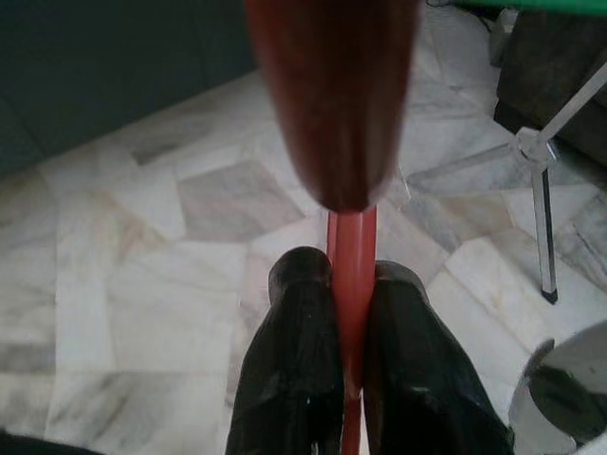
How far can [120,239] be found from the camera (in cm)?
95.6

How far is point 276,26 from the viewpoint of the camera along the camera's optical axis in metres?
0.081

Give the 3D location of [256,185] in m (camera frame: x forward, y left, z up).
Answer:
(1.050, 0.139, 0.113)

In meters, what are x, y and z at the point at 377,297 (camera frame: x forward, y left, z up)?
(0.078, -0.014, -0.014)

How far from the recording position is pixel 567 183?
1053 mm

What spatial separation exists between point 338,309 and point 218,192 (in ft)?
3.262

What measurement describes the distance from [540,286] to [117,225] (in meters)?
1.039

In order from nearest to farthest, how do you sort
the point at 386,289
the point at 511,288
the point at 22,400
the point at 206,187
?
the point at 386,289 < the point at 22,400 < the point at 511,288 < the point at 206,187

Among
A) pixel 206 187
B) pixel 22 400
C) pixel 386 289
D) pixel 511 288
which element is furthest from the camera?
pixel 206 187

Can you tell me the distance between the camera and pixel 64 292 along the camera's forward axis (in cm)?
88.1

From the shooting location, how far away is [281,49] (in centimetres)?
8.4

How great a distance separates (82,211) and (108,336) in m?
0.359

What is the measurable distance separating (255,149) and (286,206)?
0.741ft

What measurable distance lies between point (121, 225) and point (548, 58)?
1.135 meters

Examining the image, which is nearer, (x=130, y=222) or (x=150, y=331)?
(x=150, y=331)

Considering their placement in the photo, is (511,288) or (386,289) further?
(511,288)

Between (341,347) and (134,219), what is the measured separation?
101.7 cm

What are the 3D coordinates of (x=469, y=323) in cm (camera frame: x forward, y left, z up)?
(84.9, -35.7, -21.3)

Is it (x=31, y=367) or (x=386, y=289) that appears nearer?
(x=386, y=289)

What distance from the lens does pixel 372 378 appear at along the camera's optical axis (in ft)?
0.230

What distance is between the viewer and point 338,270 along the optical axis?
7.8 cm

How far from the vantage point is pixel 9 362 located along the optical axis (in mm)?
805

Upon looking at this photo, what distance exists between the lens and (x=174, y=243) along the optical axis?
0.952m
